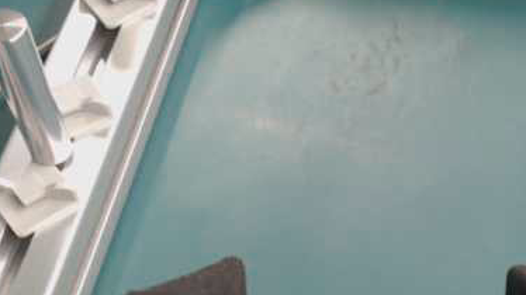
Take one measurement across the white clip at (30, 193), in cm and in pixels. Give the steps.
Physical size: about 1.7 cm
Edges: (21, 174), (48, 227)
Apparent size = sqrt((48 - 21)^2 + (227 - 174)^2) = 59 px
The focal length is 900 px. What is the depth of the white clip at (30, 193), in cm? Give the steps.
Distance from the camera = focal length * physical size / apparent size = 900 * 1.7 / 59 = 25.9 cm
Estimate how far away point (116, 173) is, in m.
0.280
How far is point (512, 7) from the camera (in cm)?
34.5
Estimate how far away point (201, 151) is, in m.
0.302
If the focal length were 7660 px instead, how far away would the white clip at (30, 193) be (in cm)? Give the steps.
Distance from the camera = focal length * physical size / apparent size = 7660 * 1.7 / 59 = 220.7 cm
